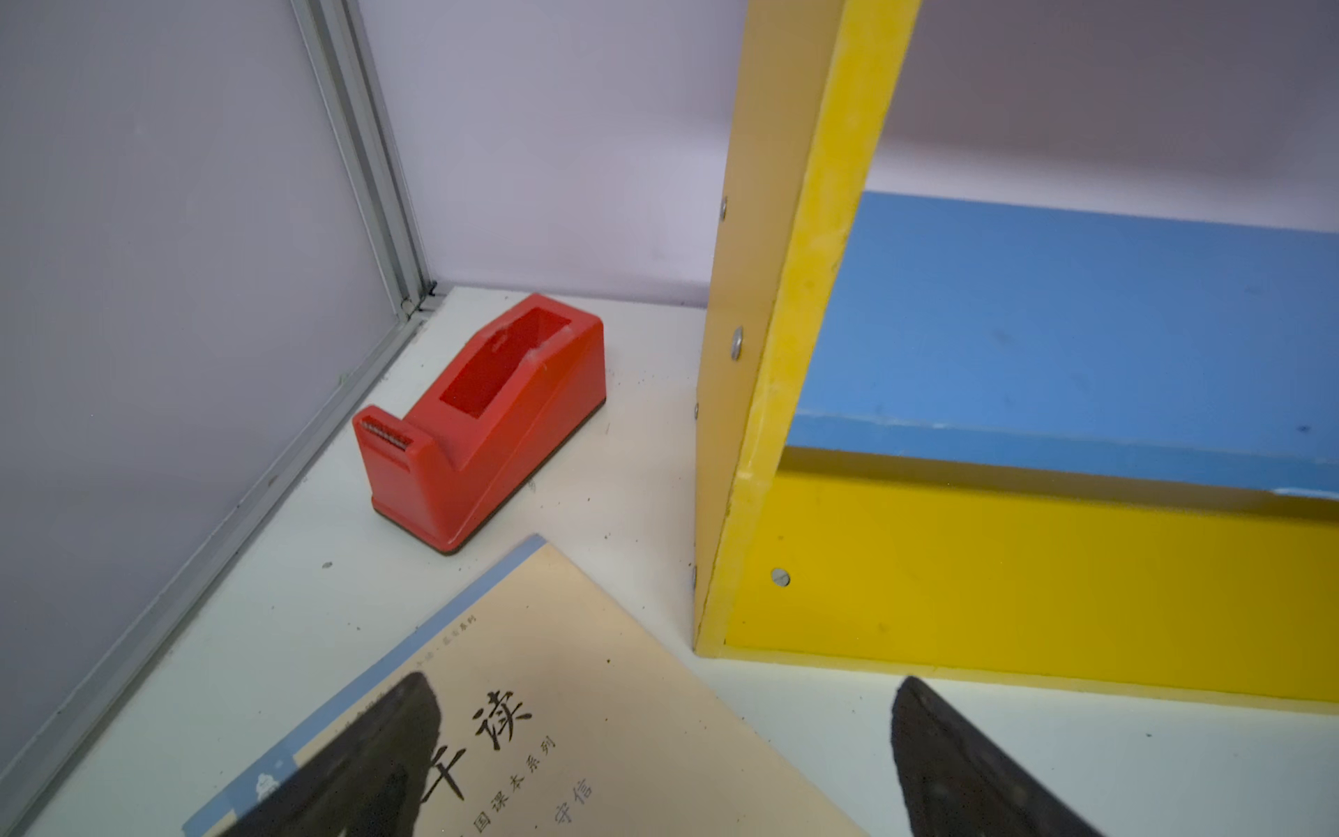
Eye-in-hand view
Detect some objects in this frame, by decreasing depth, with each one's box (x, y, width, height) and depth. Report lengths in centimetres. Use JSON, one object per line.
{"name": "red tape dispenser", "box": [354, 294, 252, 260], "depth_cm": 26.1}
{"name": "beige book", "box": [183, 536, 678, 301], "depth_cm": 20.4}

